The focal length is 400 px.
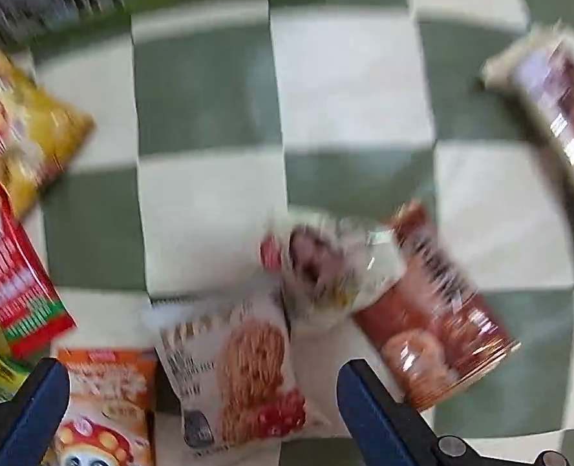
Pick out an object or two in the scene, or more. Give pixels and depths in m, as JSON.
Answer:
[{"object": "checked table", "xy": [340, 122], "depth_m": 0.218}, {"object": "biscuit packet", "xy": [237, 381], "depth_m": 0.224}]

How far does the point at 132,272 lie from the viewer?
0.236 m

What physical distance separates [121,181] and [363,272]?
0.505ft

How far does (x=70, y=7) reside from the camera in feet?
0.625

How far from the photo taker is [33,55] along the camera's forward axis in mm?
230

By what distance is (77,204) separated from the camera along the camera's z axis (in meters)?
0.237

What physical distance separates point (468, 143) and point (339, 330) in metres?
0.133

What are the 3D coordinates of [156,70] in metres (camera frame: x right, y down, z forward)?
(-0.077, -0.104, 0.226)

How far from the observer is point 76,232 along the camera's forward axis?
0.240 m

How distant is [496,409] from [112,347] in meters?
0.259

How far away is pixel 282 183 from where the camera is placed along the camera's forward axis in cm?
22.1

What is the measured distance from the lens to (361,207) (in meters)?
0.217

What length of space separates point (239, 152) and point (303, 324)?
10.3 cm

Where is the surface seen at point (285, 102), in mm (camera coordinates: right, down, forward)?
(1, -74, 221)

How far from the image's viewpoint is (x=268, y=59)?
221mm
